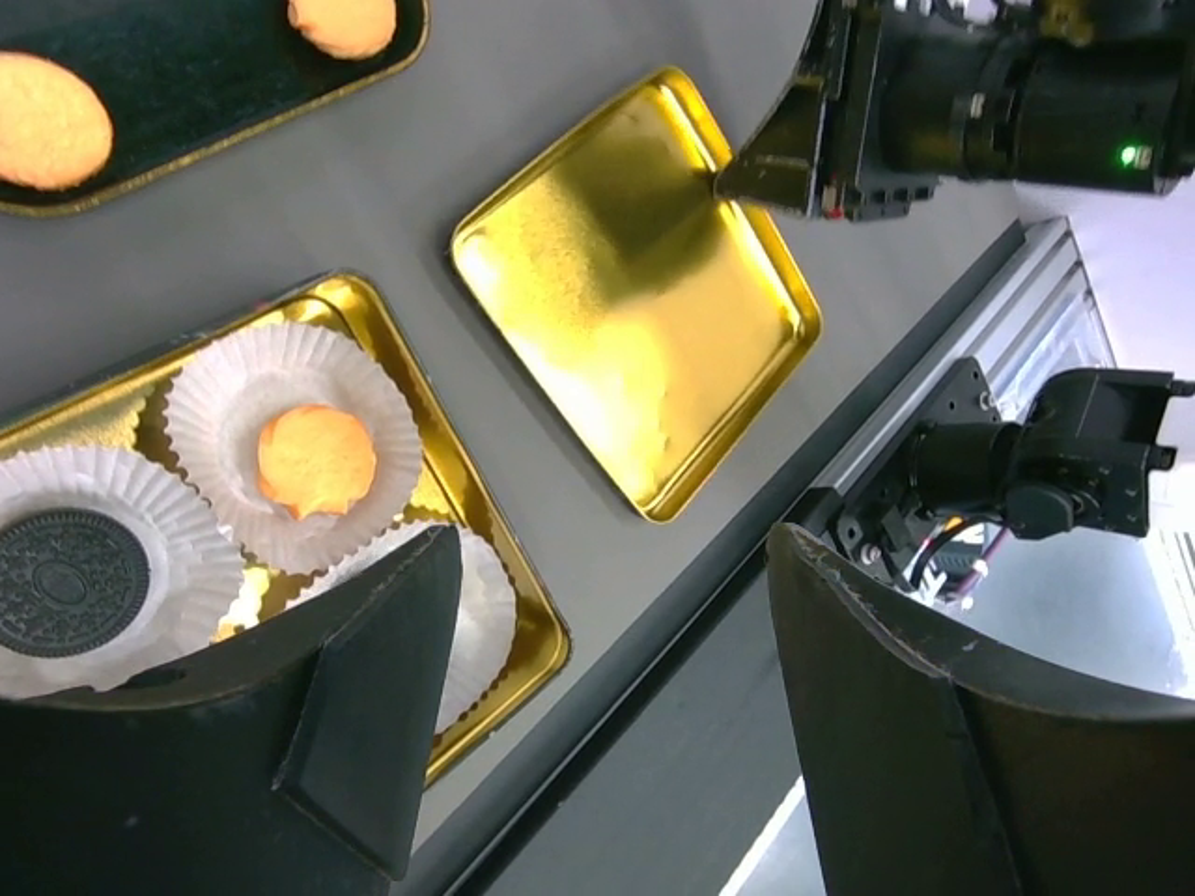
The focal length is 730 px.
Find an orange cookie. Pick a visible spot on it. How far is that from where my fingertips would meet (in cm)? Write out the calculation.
Where the fingertips would meet: at (611, 543), depth ~ 14.9 cm
Orange cookie: at (56, 126), depth ~ 23.1 cm
Forward = object depth - fingertip depth = 23.1 - 14.9 = 8.2 cm
Right of the fingertips ~ -17.7 cm
Down from the fingertips ~ -12.3 cm
Total distance = sqrt(forward**2 + right**2 + down**2) = sqrt(8.2**2 + (-17.7)**2 + (-12.3)**2) = 23.1 cm
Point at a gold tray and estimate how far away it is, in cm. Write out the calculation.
Position in the image: (654, 303)
Opposite edges: (552, 147), (751, 418)
Span in the image = sqrt((751 - 552)**2 + (418 - 147)**2) = 336 px
Real span ~ 18.0 cm
Distance from the camera = focal length * real span / span in the image = 730 * 18.0 / 336 = 39.1 cm
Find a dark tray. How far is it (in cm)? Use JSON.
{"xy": [193, 75], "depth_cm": 26.1}
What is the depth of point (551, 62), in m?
0.350
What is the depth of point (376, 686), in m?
0.100
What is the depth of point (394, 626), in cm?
10.7
